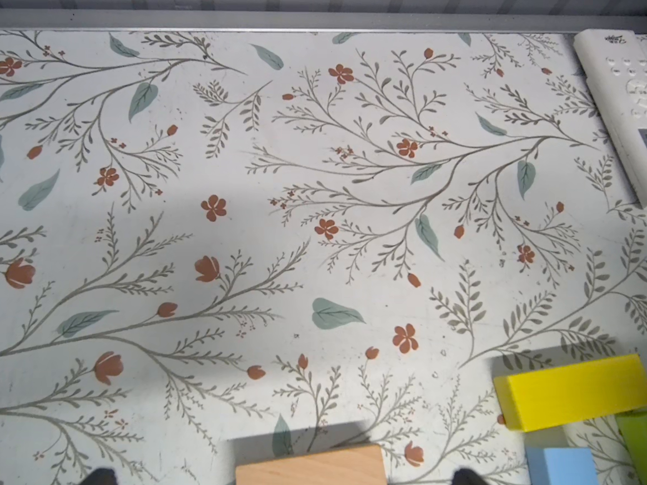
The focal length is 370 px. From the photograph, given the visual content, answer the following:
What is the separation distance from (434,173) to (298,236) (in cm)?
11.3

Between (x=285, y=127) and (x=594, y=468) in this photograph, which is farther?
(x=285, y=127)

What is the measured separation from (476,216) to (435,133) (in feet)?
0.222

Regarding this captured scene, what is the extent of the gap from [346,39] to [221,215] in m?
0.179

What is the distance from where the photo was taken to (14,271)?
19.6cm

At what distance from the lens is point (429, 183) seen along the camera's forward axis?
28.1 cm

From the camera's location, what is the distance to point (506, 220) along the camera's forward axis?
0.929 ft

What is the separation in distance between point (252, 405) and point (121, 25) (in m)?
0.290

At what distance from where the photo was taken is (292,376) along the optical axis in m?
0.208

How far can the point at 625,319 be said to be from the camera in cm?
27.2

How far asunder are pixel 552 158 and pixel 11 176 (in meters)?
0.382

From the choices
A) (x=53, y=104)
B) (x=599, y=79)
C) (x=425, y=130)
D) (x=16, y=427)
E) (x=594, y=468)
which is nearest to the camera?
(x=16, y=427)

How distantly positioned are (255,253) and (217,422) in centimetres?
9.5

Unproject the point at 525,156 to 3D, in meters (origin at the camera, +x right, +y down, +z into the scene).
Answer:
(0.151, -0.059, 0.310)

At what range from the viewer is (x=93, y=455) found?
0.171 meters

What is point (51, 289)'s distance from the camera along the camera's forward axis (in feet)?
0.645

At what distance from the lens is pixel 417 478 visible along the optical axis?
0.203 meters

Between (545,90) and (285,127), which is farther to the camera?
(545,90)

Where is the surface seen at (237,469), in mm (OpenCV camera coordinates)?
(-42, 104, 172)

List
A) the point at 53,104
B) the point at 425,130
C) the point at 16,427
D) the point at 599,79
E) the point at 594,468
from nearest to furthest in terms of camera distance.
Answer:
the point at 16,427, the point at 594,468, the point at 53,104, the point at 425,130, the point at 599,79

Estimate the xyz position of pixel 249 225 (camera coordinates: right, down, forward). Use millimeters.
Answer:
(-49, -10, 239)

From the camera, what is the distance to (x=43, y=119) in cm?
23.6

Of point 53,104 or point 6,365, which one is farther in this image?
point 53,104
